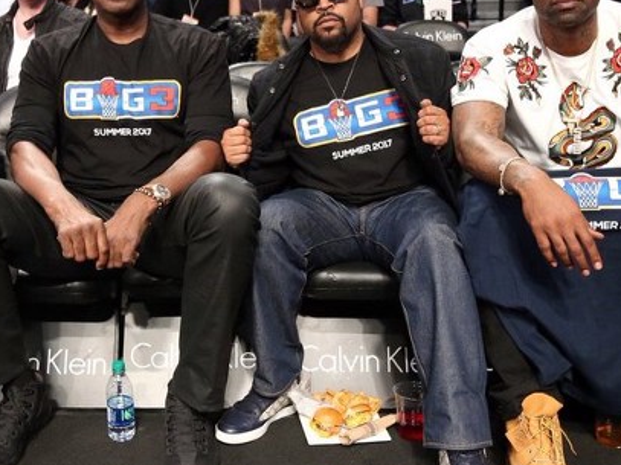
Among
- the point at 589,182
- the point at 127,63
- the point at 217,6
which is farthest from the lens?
the point at 217,6

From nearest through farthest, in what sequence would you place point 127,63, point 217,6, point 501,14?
point 127,63 → point 217,6 → point 501,14

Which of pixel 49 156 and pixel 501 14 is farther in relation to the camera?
pixel 501 14

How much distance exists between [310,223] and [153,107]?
25.8 inches

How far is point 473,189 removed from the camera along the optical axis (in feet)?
8.25

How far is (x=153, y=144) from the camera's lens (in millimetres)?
2815

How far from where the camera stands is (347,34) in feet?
9.36

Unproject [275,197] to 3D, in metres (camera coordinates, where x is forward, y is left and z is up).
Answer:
(2.83, 0.12, 0.12)

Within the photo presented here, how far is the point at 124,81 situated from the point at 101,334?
87 cm

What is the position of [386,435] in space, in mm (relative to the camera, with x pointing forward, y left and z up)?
(2692, -229, -615)

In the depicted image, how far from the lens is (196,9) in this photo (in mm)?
5735

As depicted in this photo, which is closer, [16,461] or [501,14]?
[16,461]

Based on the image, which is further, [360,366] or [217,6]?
[217,6]

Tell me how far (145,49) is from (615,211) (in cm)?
158

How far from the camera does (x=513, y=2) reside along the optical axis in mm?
8940

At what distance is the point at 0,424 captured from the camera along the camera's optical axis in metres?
2.56

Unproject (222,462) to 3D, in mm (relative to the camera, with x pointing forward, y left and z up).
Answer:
(2553, 262, -670)

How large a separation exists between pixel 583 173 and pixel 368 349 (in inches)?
37.0

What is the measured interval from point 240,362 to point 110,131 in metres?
0.89

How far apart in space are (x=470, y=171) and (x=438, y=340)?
0.49m

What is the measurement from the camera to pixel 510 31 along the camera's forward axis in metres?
2.67

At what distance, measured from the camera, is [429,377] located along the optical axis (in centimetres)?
242

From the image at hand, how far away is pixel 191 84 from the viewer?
112 inches
